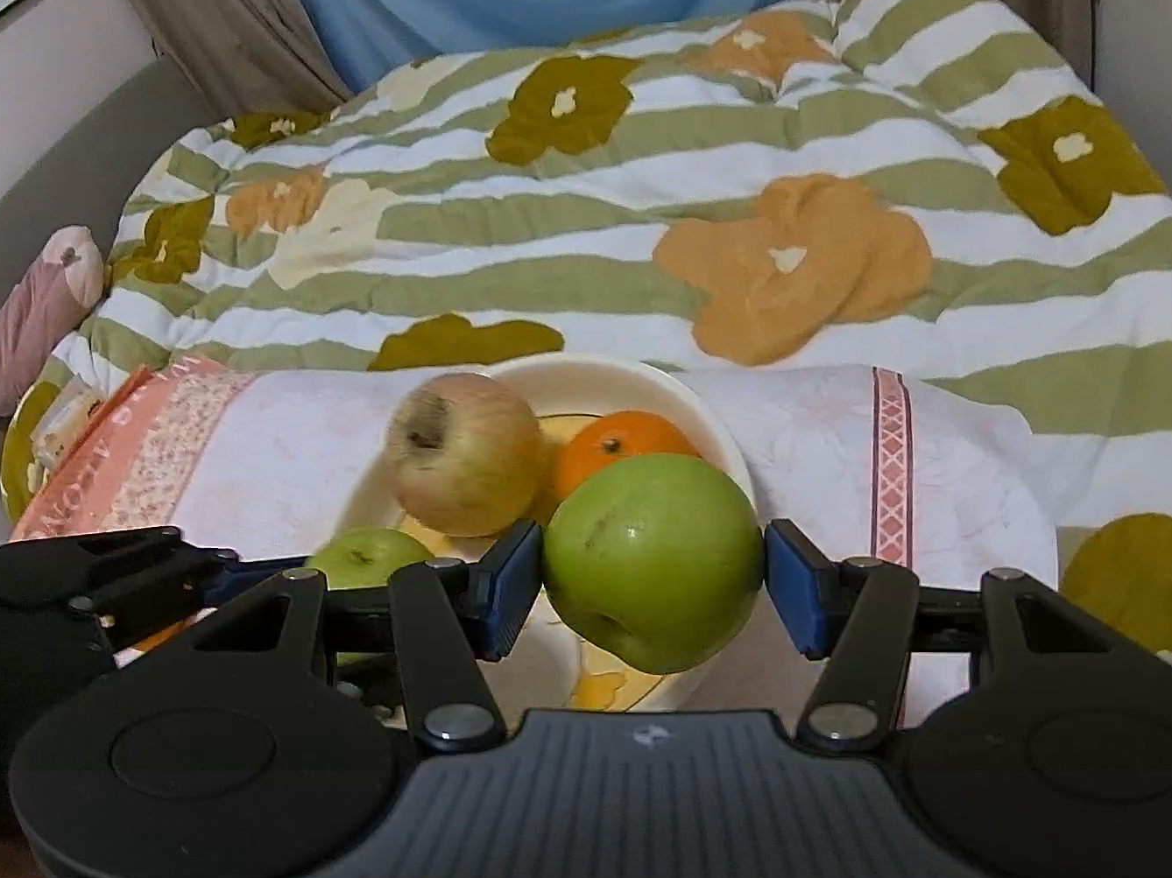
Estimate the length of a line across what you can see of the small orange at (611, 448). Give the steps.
Physical span ≈ 5.3 cm
Edge pixels: (554, 467), (677, 427)
Span in pixels = √((677 − 554)² + (467 − 427)²) = 129 px
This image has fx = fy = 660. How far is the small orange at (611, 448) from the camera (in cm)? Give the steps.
Distance = focal length × physical span ÷ span in pixels = 660 × 5.3 ÷ 129 = 27.1 cm
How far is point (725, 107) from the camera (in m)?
0.75
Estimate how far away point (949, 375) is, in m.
0.51
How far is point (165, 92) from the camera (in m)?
1.23
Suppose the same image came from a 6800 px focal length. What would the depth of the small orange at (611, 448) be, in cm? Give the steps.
Distance = focal length × physical span ÷ span in pixels = 6800 × 5.3 ÷ 129 = 279.4 cm
